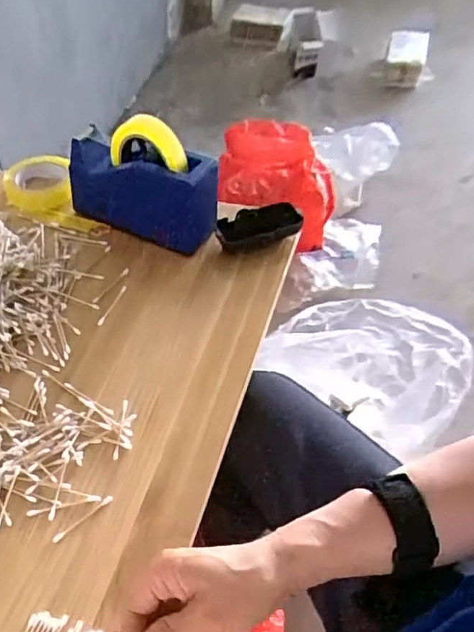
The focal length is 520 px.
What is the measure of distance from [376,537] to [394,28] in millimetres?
2159

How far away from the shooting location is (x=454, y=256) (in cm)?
171.4

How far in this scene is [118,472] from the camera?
0.53 m

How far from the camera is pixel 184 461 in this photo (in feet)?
1.82

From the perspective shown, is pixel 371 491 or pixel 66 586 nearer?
pixel 371 491

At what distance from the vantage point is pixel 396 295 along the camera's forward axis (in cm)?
162.2

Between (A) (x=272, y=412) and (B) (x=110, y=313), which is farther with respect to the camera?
(B) (x=110, y=313)

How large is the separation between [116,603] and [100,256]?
50.7cm

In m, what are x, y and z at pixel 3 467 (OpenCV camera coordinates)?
(-0.248, 0.157, 0.500)

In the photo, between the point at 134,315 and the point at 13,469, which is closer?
the point at 13,469

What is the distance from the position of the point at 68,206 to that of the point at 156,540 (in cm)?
56.9

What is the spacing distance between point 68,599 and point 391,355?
0.97 metres

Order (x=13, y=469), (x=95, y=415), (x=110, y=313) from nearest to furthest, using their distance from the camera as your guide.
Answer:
(x=13, y=469) → (x=95, y=415) → (x=110, y=313)

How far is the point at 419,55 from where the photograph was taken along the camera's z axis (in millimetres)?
2245

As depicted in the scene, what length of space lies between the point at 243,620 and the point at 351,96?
2.07m

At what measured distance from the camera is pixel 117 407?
0.59 metres

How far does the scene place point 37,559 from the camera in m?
0.45

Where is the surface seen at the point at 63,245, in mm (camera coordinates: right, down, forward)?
(-260, -99, 789)

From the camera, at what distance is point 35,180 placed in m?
0.88

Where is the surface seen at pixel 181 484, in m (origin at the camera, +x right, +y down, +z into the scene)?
(-0.057, 0.180, 0.536)

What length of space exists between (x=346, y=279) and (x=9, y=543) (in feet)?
4.19

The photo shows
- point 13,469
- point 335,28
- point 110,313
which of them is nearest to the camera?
point 13,469

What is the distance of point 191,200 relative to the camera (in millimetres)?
777
